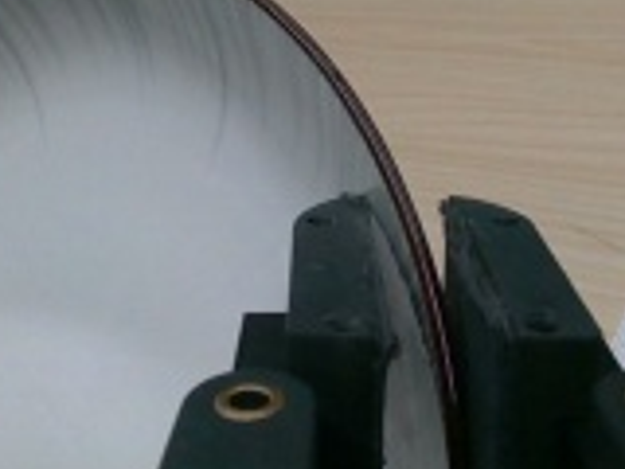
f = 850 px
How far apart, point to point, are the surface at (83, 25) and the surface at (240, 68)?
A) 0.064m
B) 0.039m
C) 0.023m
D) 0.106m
B)
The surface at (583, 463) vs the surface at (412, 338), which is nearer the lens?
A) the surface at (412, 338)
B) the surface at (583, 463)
B)
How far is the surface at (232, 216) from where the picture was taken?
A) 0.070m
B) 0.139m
B)
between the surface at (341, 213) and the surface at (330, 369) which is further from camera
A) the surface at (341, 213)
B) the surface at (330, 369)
A)
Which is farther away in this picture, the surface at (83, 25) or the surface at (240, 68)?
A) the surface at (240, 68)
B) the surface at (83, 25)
B)
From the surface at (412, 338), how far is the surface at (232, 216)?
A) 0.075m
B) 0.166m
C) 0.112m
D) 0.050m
D)
